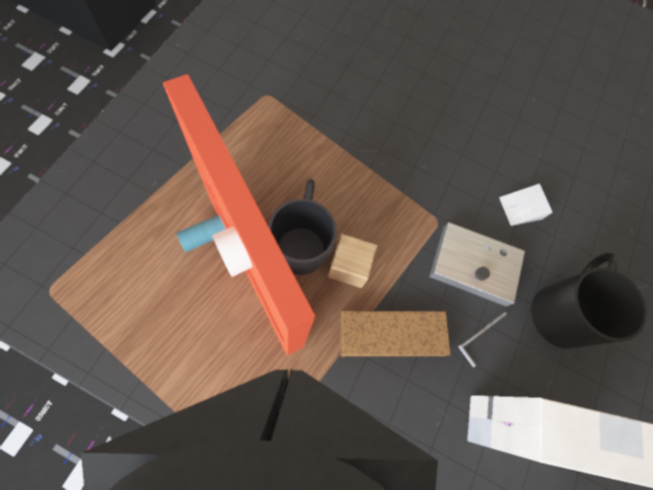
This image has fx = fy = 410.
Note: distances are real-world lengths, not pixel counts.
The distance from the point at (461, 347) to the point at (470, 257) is 11 cm.
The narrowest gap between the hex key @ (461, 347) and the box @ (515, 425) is 3 cm.
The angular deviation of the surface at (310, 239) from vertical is 89 degrees.
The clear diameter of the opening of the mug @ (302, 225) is 7 cm.
